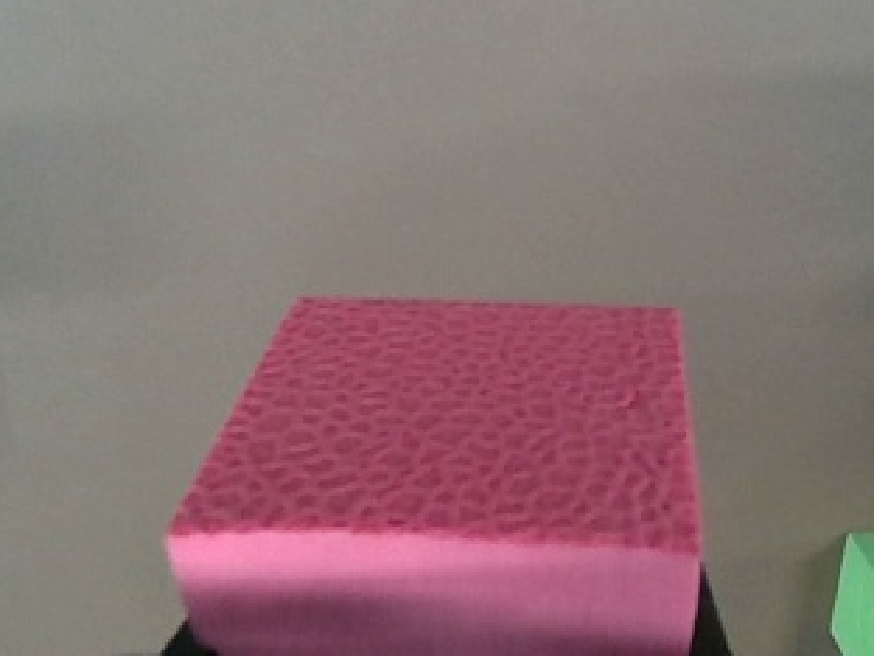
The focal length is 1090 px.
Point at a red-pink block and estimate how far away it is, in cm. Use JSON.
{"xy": [432, 539], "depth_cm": 11.5}
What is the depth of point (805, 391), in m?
0.507
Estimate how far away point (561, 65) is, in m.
0.443
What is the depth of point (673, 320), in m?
0.164
